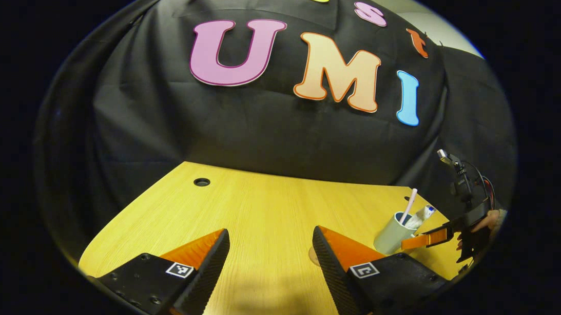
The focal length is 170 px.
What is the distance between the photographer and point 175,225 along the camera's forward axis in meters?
0.261

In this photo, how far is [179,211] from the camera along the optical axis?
0.305m

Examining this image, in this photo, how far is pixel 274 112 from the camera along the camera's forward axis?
0.513 meters

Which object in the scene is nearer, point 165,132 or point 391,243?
point 391,243

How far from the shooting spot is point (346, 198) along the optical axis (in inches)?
20.50

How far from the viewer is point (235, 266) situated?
0.208 metres

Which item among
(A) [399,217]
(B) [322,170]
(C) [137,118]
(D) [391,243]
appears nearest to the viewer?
(D) [391,243]

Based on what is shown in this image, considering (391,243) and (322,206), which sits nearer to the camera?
(391,243)

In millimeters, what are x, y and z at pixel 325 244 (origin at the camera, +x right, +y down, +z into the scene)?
(36, 76, 108)

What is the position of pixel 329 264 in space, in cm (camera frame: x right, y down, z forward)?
(3.5, 8.2, 8.7)

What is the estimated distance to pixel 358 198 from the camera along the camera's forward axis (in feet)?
1.736

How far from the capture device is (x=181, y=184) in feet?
1.348

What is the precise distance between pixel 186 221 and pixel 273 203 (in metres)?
0.232

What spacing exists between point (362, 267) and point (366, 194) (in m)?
0.596

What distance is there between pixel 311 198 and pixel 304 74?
45.6 centimetres

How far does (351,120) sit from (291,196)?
372mm

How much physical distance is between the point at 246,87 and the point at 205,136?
0.229m

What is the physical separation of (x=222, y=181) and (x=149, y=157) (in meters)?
0.302

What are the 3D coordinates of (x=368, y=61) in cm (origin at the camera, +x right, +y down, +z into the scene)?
(34.9, -43.1, 47.4)

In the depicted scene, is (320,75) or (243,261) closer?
(243,261)

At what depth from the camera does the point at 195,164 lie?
0.559 metres

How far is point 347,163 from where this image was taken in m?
0.613

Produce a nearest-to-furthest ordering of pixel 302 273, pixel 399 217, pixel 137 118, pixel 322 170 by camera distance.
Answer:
pixel 302 273 → pixel 399 217 → pixel 137 118 → pixel 322 170
